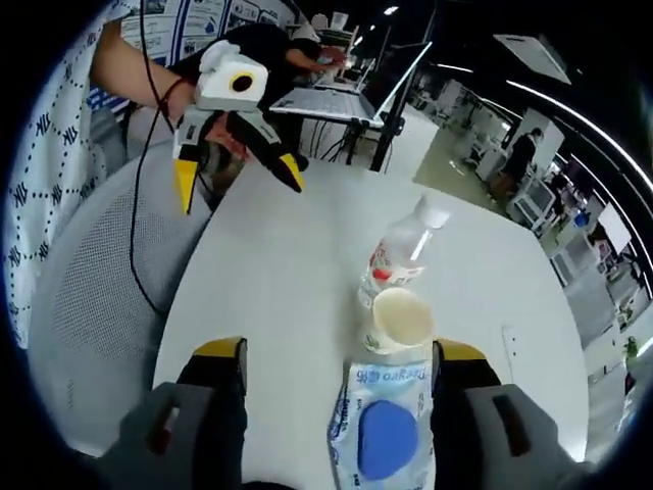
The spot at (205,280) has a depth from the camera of 26.6 cm.
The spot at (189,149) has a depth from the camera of 15.5 cm.
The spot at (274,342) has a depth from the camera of 24.0 cm.
